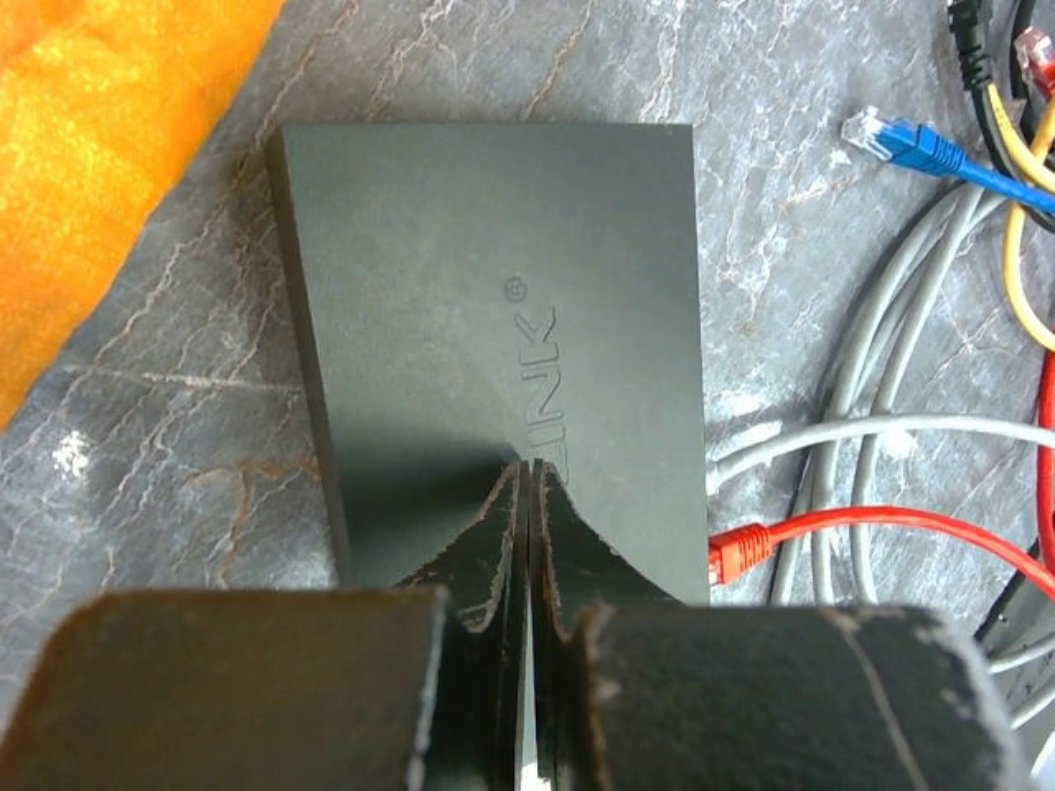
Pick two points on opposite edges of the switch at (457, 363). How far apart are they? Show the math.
Real size ≈ 10.0 cm
Edges: (304, 369), (701, 356)
Size in the image = √((701 − 304)² + (369 − 356)²) = 397 px
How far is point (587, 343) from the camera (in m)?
0.157
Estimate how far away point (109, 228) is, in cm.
12.0
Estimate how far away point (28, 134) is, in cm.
10.0
